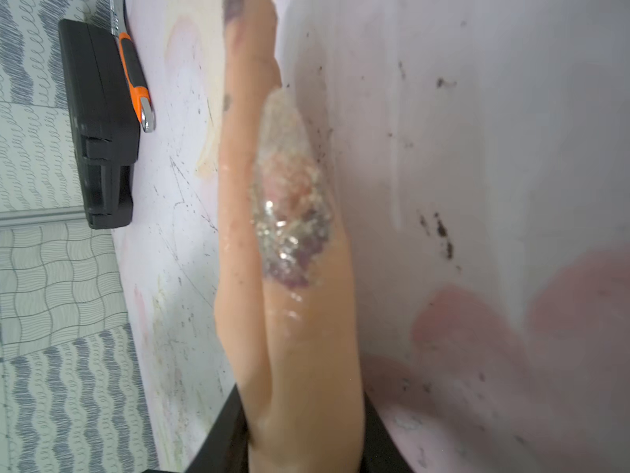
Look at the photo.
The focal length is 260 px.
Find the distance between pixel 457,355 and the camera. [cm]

Roughly 8.0cm

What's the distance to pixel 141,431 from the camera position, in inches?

Roughly 26.2in

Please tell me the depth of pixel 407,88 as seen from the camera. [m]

Roughly 0.079m

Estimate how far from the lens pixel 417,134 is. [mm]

Roughly 78mm

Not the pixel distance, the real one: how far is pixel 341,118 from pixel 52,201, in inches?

Roughly 36.3in

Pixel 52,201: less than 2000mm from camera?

Yes

